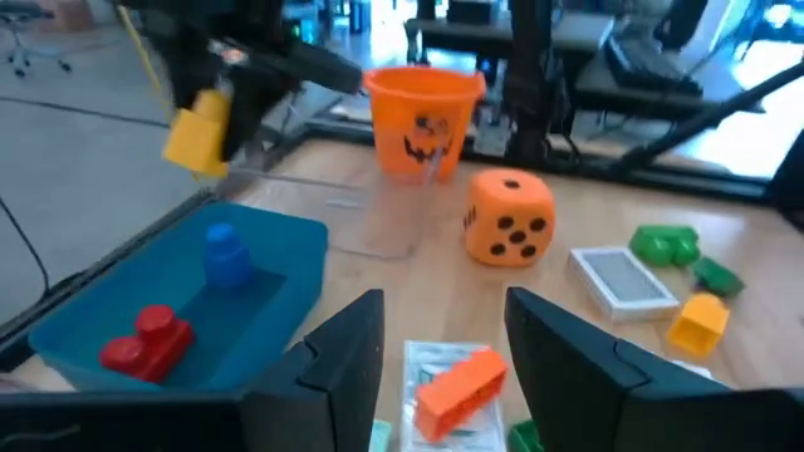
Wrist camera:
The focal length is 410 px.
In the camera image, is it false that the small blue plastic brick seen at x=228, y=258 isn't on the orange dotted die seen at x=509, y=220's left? yes
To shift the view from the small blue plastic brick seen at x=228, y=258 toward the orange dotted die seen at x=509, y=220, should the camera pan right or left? right
